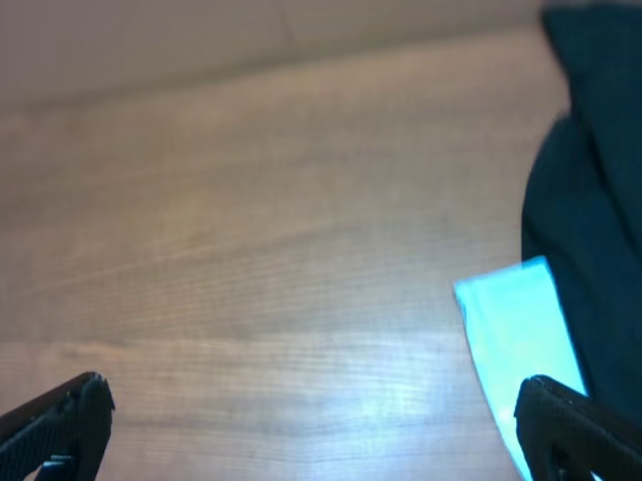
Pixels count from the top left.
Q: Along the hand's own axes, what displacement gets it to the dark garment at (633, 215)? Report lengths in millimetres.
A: In the tool frame, the offset from the fingertips to the dark garment at (633, 215) is 280 mm to the right, 68 mm down and 284 mm forward.
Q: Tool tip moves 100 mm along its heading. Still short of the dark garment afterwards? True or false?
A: true
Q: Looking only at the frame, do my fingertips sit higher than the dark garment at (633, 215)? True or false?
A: False.
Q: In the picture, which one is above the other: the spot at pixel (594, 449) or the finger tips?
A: The finger tips appear above the spot at pixel (594, 449) in the picture.
